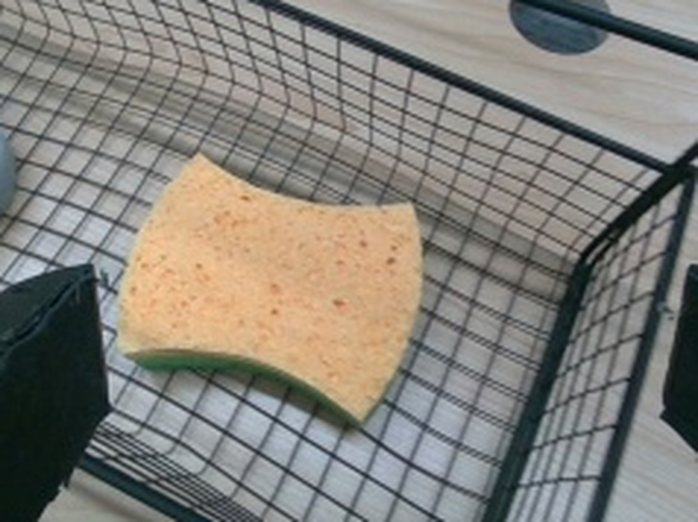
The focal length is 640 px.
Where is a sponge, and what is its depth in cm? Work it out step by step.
Pixel: (274, 288)
Endpoints: (135, 248), (412, 323)
Apparent span = sqrt((412 - 135)^2 + (323 - 248)^2) = 287 px
True span ≈ 9.8 cm
Depth = focal length * true span / apparent span = 640 * 9.8 / 287 = 21.9 cm
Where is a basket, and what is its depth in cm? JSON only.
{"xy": [130, 63], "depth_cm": 28.7}
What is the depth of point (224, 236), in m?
0.222
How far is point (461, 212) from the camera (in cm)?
26.0
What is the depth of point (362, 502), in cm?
21.5
